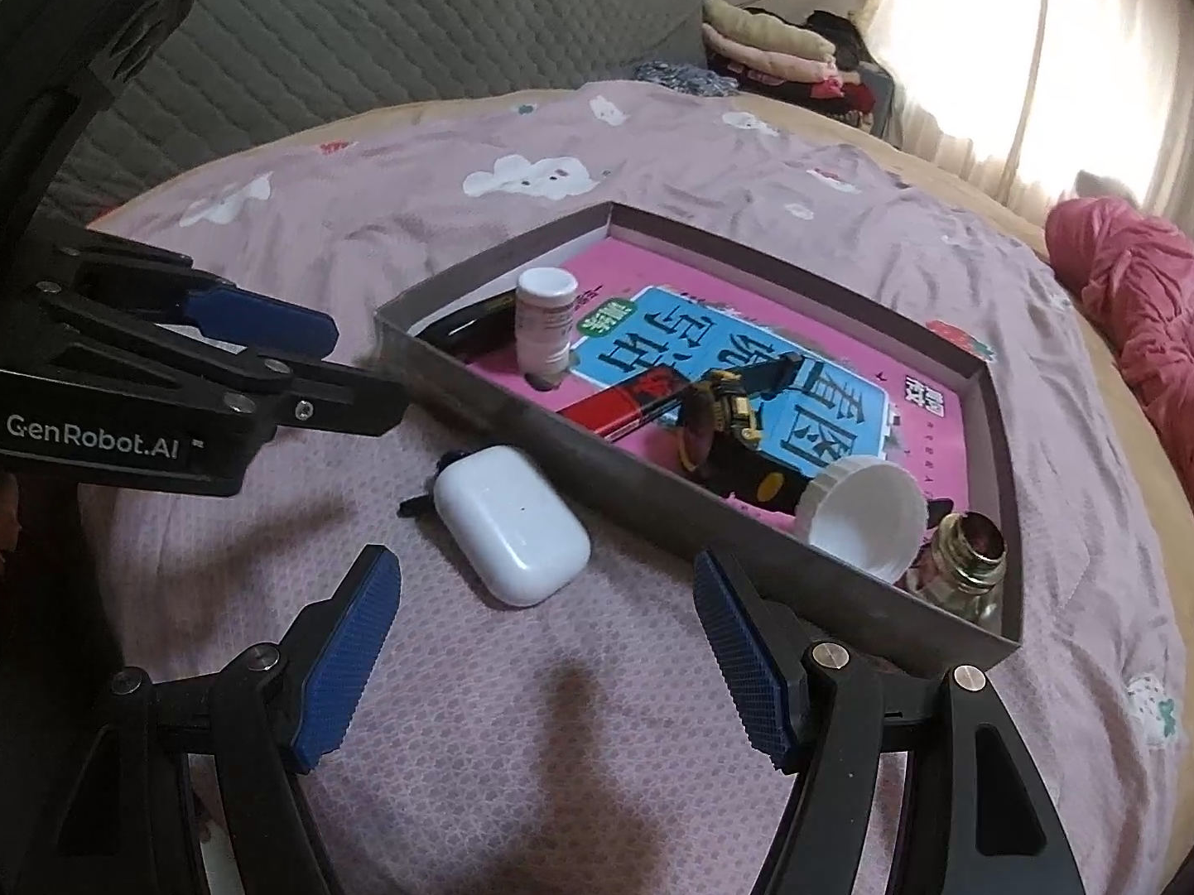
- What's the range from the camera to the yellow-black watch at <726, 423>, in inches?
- 6.7 in
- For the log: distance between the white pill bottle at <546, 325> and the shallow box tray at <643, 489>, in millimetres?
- 88 mm
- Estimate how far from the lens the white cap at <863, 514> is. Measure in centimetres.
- 14.5 cm
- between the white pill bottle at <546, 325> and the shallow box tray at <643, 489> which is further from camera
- the white pill bottle
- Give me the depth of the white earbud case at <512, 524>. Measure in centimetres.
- 17.3 cm
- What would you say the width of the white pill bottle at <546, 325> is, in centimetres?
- 2.6 cm
